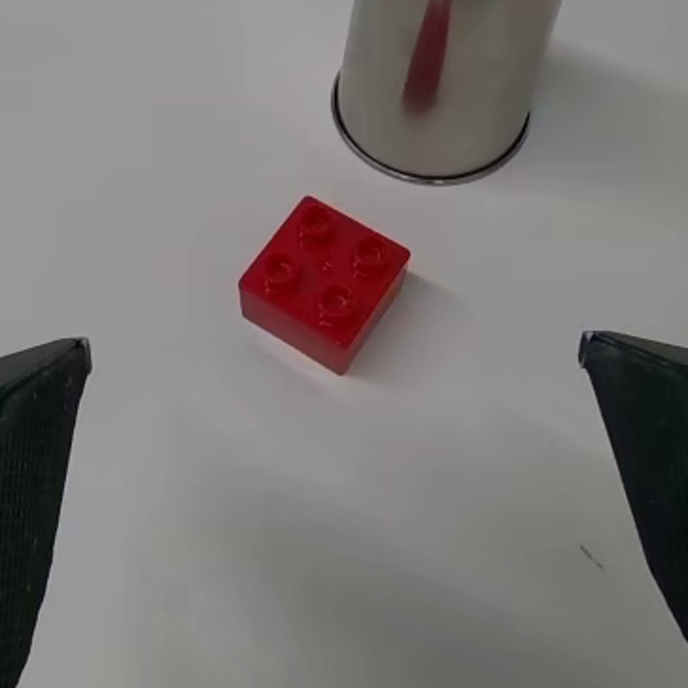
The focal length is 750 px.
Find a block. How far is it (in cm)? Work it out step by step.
Pixel: (326, 284)
Opposite edges: (286, 341), (358, 221)
Apparent size = sqrt((358 - 286)^2 + (341 - 221)^2) = 140 px
Real size ≈ 3.6 cm
Depth = focal length * real size / apparent size = 750 * 3.6 / 140 = 19.3 cm
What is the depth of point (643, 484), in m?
0.087
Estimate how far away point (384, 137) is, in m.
0.218
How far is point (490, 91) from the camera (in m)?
0.200
